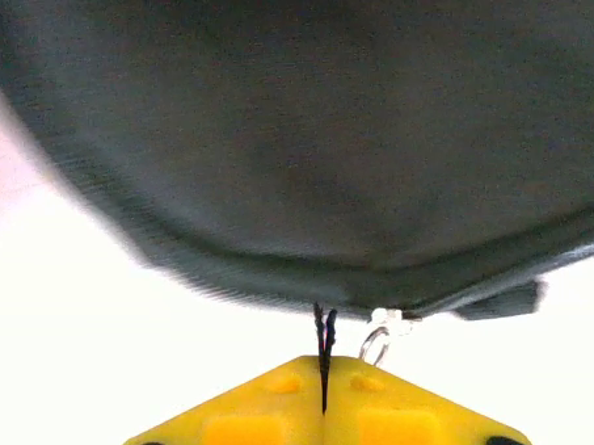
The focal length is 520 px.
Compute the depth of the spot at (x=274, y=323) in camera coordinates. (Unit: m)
About 0.179 m.
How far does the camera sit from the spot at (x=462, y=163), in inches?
Roughly 6.7 in from the viewpoint.
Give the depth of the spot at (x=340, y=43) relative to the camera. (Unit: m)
It's roughly 0.166 m from the lens.
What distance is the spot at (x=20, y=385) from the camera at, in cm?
17.0 cm, roughly.
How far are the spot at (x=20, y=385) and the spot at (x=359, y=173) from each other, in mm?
Just about 128 mm.
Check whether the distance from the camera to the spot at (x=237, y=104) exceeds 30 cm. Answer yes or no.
no
